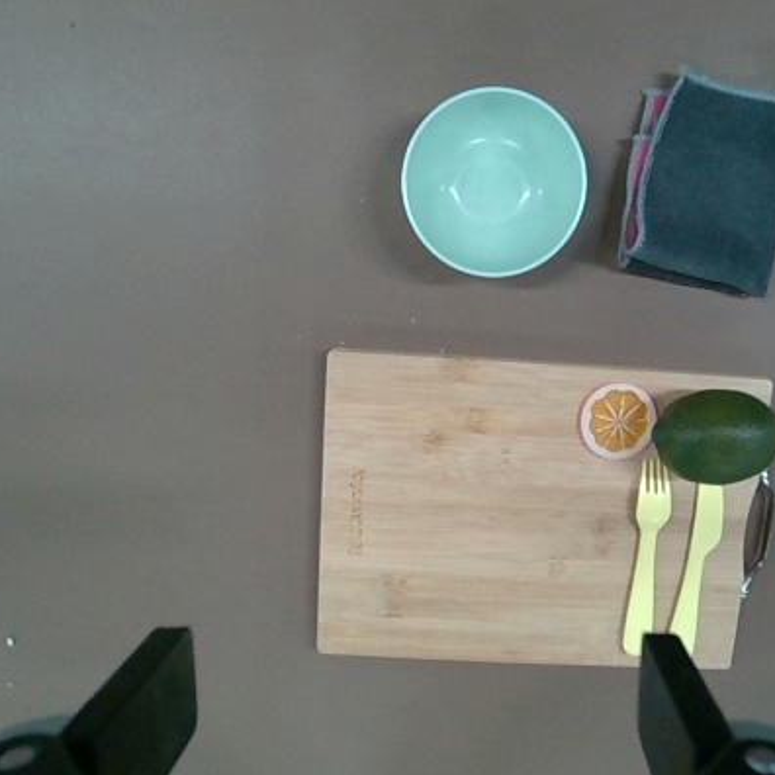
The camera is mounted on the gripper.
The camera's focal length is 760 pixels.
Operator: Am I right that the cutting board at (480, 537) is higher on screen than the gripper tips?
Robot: yes
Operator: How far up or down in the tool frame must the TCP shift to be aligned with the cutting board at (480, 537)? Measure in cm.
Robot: 11.0 down
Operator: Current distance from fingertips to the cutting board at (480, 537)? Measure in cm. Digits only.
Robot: 41.7
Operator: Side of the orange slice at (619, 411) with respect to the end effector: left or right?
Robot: right
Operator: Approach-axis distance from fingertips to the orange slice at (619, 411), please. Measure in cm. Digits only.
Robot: 39.5
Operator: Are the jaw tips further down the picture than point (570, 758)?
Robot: no
